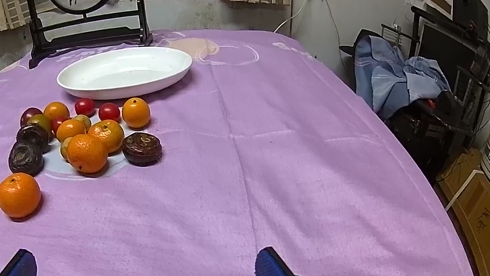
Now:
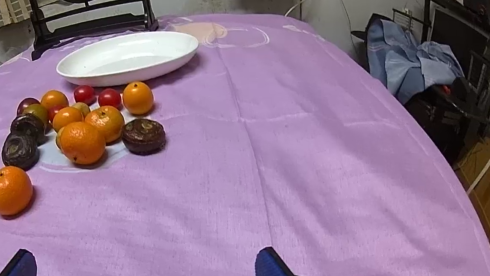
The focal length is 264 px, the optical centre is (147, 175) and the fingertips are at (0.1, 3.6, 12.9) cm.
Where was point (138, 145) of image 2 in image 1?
[137, 157]
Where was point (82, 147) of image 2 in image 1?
[88, 157]
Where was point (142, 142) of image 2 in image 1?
[141, 154]
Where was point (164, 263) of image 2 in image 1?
[165, 260]
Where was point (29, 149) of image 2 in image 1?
[36, 157]
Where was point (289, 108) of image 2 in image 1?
[275, 126]
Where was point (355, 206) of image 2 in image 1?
[330, 214]
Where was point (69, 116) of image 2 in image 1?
[73, 127]
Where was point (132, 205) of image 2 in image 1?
[134, 211]
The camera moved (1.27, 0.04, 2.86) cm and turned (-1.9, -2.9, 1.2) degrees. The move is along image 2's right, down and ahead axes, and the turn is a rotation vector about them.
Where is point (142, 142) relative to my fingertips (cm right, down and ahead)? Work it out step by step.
In image 1: (141, 154)
Lens distortion: too large to triangulate
Estimated depth ~ 24.2 cm
Right of the camera = (x - centre x) * depth / focal length = (142 - 147) * 24.2 / 264 = -0.5 cm
Down from the camera = (y - centre y) * depth / focal length = (142 - 175) * 24.2 / 264 = -3.0 cm
From the fingertips = (right, down, depth) - fingertips = (-0.5, -3.0, 24.2) - (0.1, 3.6, 12.9) = (-0.6, -6.6, 11.3) cm
Is that point where the fingertips would close? no
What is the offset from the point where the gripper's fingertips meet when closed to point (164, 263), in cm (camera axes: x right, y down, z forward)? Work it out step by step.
In image 1: (165, 260)
Lens distortion: small
Without the rotation = (165, 260) rotated by (1.9, 2.9, -1.2) degrees = (180, 250)
Shift in x = 180 - 164 = 16 px
Pixels from centre = 180 - 147 = 33 px
Depth = (focal length * move right - pixels from centre * move ahead) / shift = (264 * 1.27 - 33 * 2.86) / 16 = (335.28 - 94.38) / 16 = 240.9 / 16 = 15.1 cm
Right of the camera ~ 1.0 cm
Down from the camera ~ 5.2 cm
From the fingertips = (right, down, depth) - fingertips = (1.0, 5.2, 15.1) - (0.1, 3.6, 12.9) = (0.9, 1.6, 2.2) cm
Is that point where the fingertips would close? no
